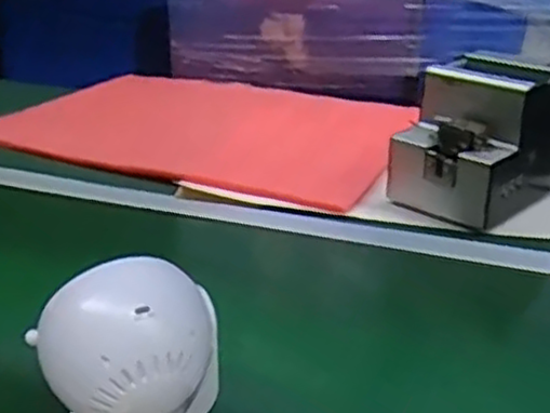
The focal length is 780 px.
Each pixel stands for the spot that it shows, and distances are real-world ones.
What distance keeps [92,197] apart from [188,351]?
1.504 feet

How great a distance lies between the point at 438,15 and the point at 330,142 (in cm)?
26.6

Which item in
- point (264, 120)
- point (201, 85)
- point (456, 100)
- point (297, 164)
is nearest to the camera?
point (456, 100)

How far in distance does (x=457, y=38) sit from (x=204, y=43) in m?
0.403

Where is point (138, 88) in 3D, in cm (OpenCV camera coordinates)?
(-22.3, -19.3, 127.5)

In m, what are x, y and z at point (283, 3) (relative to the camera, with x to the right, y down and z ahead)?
(0.013, -0.315, 1.215)

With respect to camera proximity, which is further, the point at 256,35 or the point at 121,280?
the point at 256,35

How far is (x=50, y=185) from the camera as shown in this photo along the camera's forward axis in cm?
89.0

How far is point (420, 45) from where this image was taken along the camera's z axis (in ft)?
3.901

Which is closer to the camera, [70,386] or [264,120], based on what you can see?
[70,386]

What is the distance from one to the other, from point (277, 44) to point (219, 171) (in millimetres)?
324

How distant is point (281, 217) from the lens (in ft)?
2.900

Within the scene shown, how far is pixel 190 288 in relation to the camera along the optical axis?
0.505m

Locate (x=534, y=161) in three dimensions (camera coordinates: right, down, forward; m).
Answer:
(0.283, -0.049, 0.858)

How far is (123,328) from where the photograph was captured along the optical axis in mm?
458

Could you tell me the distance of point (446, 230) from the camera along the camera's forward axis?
840mm

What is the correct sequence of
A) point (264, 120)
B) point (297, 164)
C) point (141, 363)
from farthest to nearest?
point (264, 120)
point (297, 164)
point (141, 363)

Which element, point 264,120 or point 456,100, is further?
point 264,120

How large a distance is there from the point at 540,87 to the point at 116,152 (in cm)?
56.8

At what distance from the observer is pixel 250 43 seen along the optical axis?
1255 mm

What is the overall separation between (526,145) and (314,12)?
19.43 inches

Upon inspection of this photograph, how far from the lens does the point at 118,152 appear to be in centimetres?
108.4

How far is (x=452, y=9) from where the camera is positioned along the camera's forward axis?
1.164 meters
